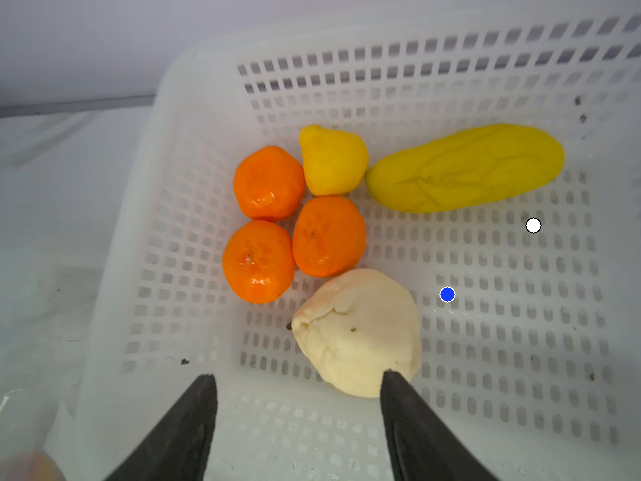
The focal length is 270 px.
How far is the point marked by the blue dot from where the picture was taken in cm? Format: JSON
{"value_cm": 21.4}

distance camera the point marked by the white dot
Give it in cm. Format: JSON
{"value_cm": 21.7}

